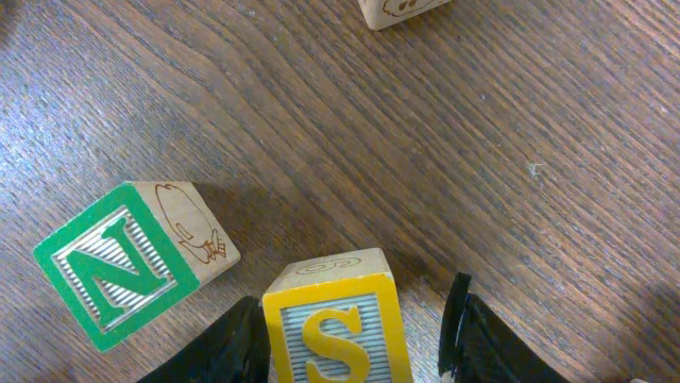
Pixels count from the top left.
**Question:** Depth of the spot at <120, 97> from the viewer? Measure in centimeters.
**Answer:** 11.1 cm.

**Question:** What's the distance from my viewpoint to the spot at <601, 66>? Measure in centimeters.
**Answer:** 10.8 cm.

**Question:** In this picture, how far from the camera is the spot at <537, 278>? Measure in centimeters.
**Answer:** 10.9 cm.

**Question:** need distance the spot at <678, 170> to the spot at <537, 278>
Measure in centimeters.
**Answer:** 5.5 cm.

